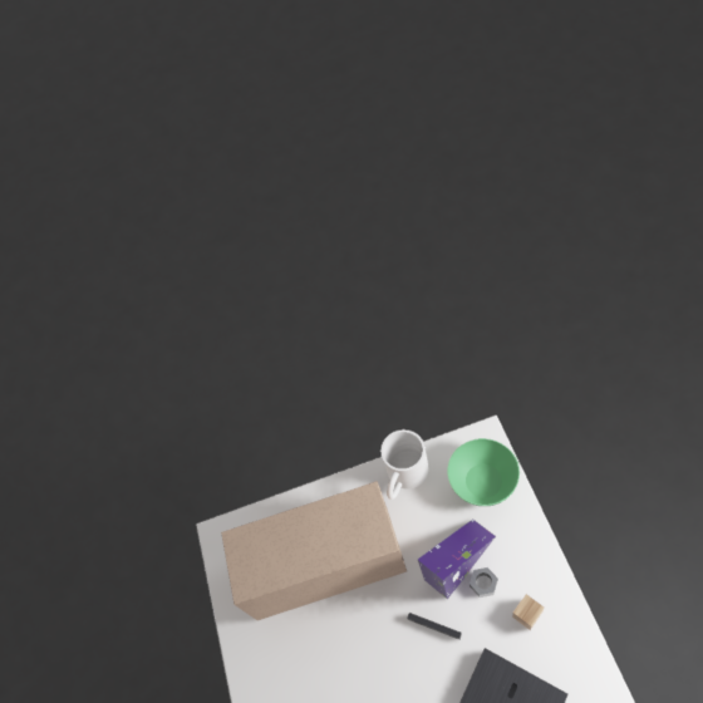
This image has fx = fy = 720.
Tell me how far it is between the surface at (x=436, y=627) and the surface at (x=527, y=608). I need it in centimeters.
13.9
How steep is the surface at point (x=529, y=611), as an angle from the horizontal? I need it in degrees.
1
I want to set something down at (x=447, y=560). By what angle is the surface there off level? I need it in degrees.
45
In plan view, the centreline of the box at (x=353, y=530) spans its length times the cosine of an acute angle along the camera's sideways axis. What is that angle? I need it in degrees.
16
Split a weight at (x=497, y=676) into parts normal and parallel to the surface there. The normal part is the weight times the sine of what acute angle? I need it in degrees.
90
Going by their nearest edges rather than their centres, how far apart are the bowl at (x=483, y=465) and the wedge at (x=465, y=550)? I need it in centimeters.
2.8
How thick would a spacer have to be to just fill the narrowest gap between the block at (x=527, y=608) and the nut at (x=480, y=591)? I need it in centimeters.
3.9
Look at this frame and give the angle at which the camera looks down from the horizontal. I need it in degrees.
58
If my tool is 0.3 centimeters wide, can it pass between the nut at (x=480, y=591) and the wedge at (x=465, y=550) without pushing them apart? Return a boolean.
True
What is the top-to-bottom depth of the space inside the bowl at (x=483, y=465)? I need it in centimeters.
4.4
